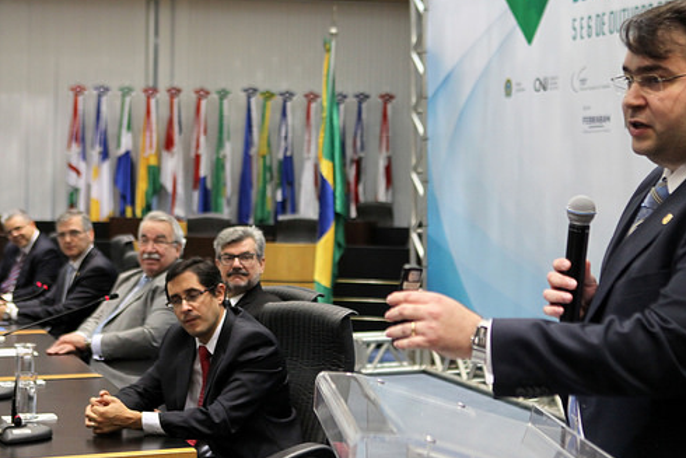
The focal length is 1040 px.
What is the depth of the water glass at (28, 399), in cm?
322.3
